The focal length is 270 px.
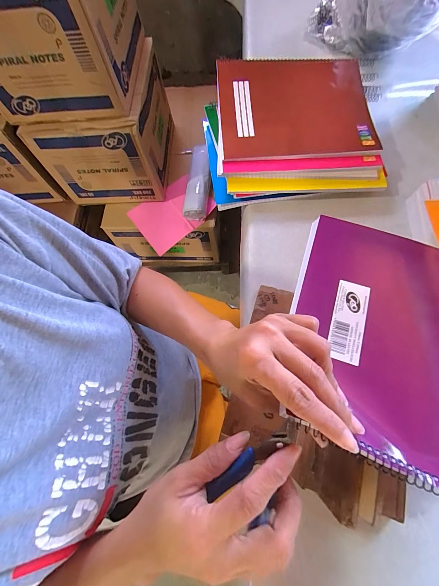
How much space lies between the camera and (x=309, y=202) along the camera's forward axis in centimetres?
43.8

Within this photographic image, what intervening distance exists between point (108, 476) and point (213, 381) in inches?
10.80

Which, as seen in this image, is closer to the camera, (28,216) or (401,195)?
(28,216)

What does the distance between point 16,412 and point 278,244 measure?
0.363 metres

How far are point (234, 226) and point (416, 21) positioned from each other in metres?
0.805

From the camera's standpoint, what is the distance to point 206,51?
47.82 inches

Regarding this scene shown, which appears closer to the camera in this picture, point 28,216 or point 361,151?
point 28,216

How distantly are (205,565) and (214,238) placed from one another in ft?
2.981

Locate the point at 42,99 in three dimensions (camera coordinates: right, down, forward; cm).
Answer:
(-43.7, -47.8, 65.1)

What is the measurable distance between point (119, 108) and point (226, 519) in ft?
2.747

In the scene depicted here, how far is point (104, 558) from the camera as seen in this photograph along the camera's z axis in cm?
20.8

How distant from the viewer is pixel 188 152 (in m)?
1.019

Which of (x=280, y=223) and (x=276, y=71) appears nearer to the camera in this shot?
(x=280, y=223)

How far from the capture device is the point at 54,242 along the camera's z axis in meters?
0.246

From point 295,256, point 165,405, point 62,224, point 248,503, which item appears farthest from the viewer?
point 295,256

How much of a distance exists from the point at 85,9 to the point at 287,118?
0.450 m

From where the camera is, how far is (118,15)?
2.111 ft

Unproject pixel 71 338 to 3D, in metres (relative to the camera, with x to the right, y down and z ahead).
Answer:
(-0.125, 0.038, 0.229)

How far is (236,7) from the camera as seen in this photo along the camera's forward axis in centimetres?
100.4

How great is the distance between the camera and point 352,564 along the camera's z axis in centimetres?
28.2

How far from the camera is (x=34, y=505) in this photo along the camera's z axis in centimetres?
18.9

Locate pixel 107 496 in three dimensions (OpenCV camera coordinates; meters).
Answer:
(-0.100, 0.180, 0.244)

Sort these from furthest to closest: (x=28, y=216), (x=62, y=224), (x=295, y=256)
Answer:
(x=295, y=256) > (x=62, y=224) > (x=28, y=216)
